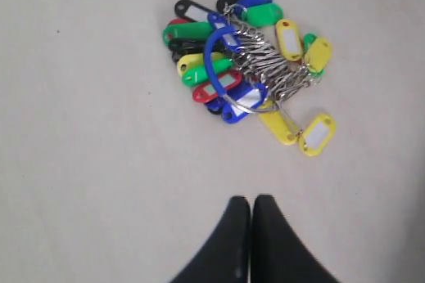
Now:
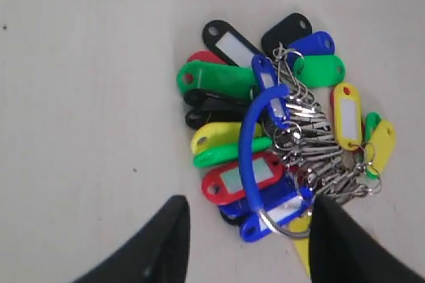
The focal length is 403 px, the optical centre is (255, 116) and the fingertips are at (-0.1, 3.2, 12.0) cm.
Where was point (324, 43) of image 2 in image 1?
out of view
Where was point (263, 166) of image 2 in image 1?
[229, 77]
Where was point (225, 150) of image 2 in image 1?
[200, 70]
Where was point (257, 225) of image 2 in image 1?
[231, 110]
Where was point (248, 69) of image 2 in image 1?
[205, 22]
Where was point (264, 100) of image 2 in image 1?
[217, 35]
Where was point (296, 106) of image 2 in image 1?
[246, 38]
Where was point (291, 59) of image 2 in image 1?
[238, 11]
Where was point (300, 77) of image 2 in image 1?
[247, 21]
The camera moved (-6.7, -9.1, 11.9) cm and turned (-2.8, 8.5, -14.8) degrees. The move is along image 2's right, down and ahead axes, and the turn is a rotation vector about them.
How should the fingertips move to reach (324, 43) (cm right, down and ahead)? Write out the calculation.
Match in image 1: out of view, so can't triangulate
Depth by eye ~ 27.9 cm
Right of the camera = (x - centre x) * depth / focal length = (324 - 255) * 27.9 / 403 = 4.8 cm
Down from the camera = (y - centre y) * depth / focal length = (43 - 116) * 27.9 / 403 = -5.1 cm
From the fingertips = (right, down, depth) - fingertips = (4.8, -5.1, 27.9) - (-0.1, 3.2, 12.0) = (4.9, -8.3, 15.9) cm
Between the fingers? no
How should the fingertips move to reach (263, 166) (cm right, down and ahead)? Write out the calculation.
Match in image 1: (229, 77)
Lens distortion: small
With the camera's turn undone = (229, 77) rotated by (2.8, -8.5, 14.8) degrees = (182, 43)
Shift in y = 43 - 166 = -123 px
Pixels from centre = 43 - 116 = -73 px
Depth = (focal length * move down - pixels from centre * move ahead) / shift = (403 * (-9.1) - (-73) * 11.9) / (-123) = (-3667.3 - (-868.7)) / (-123) = -2798.6 / (-123) = 22.8 cm
Right of the camera = (x - centre x) * depth / focal length = (263 - 255) * 22.8 / 403 = 0.5 cm
Down from the camera = (y - centre y) * depth / focal length = (166 - 116) * 22.8 / 403 = 2.8 cm
From the fingertips = (right, down, depth) - fingertips = (0.5, 2.8, 22.8) - (-0.1, 3.2, 12.0) = (0.6, -0.4, 10.8) cm
Between the fingers? no
